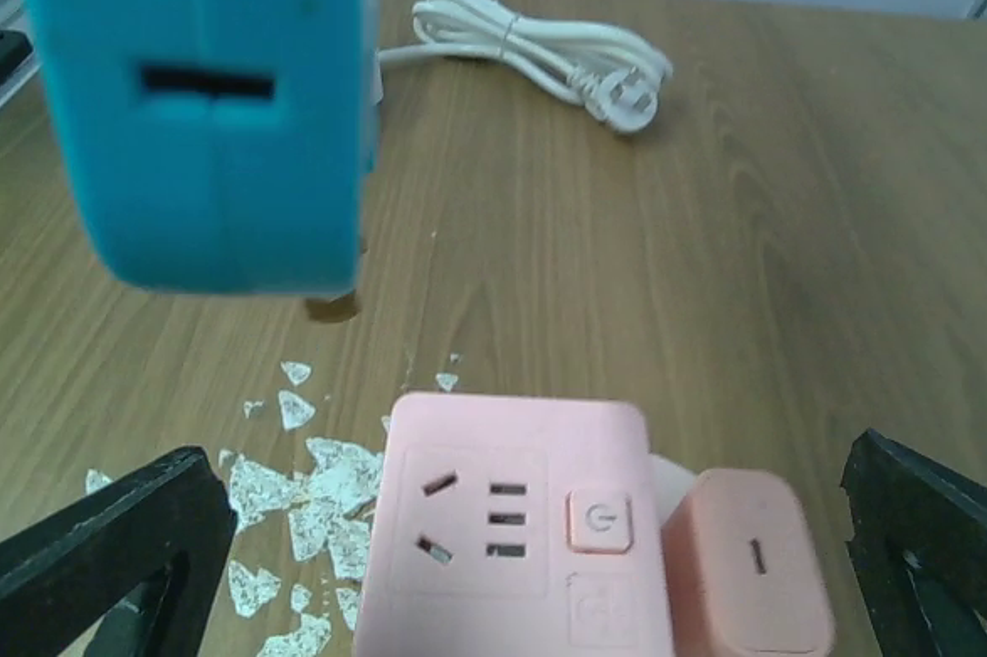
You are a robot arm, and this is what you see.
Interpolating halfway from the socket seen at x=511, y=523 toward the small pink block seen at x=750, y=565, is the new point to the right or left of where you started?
right
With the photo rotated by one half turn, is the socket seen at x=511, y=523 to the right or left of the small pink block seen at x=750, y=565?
right
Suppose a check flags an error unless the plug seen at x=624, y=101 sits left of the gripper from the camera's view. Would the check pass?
no
